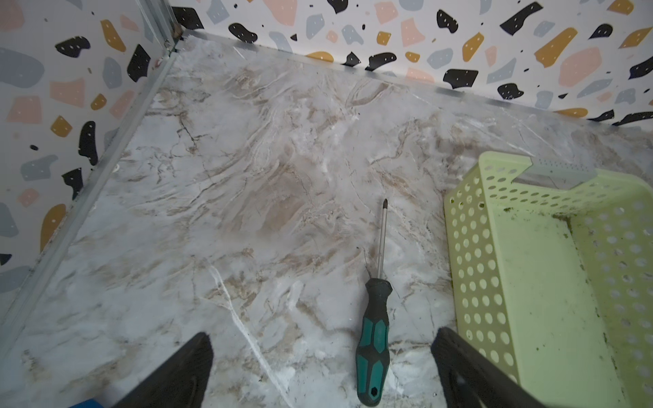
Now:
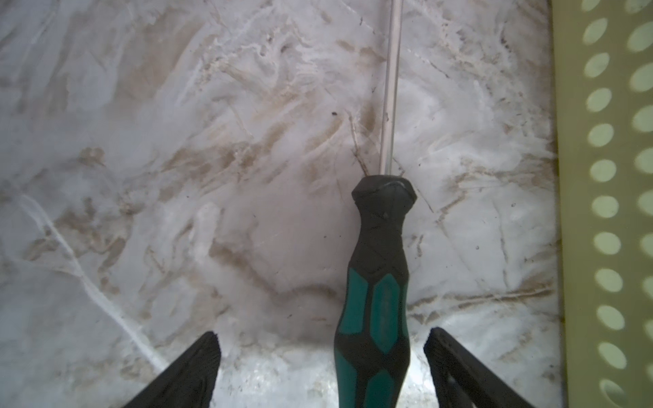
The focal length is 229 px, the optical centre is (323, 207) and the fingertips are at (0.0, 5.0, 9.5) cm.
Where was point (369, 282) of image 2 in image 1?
[373, 322]
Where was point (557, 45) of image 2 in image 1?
[447, 233]
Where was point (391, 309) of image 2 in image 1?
[382, 335]
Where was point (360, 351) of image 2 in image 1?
[369, 352]
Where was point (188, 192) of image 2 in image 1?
[289, 274]
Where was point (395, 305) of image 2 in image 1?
[384, 333]
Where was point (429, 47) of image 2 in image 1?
[397, 226]
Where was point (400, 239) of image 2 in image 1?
[385, 307]
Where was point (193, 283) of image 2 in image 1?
[286, 320]
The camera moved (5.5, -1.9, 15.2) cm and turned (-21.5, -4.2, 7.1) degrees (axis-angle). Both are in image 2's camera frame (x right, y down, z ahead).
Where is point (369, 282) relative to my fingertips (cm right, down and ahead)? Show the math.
In image 1: (373, 322)
Lens distortion: small, but non-square pixels can throw off triangulation
Depth: about 9.4 cm
Right of the camera: about 1.9 cm
Down from the camera: about 2.9 cm
Offset = (right, down, depth) - fingertips = (1.9, 2.9, 9.4) - (0.0, 5.0, 9.5) = (1.9, -2.1, -0.1) cm
Between the fingers? no
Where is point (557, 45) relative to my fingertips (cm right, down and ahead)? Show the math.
In image 1: (447, 233)
Lens distortion: small
Corrected for the turn = (447, 233) rotated by (21.5, 4.2, -7.1) degrees = (473, 126)
Parallax in x = 473 - 557 = -84 px
Pixels from centre = 473 - 323 = 150 px
Depth = (focal length * move right - pixels from centre * move ahead) / parallax = (229 * 5.5 - 150 * 15.2) / (-84) = (1259.5 - 2280) / (-84) = -1020.5 / (-84) = 12.1 cm
Right of the camera: about 12.4 cm
Down from the camera: about -8.1 cm
Offset = (right, down, depth) - fingertips = (12.4, -8.1, 12.1) - (0.0, 5.0, 9.5) = (12.4, -13.1, 2.6) cm
Between the fingers? no
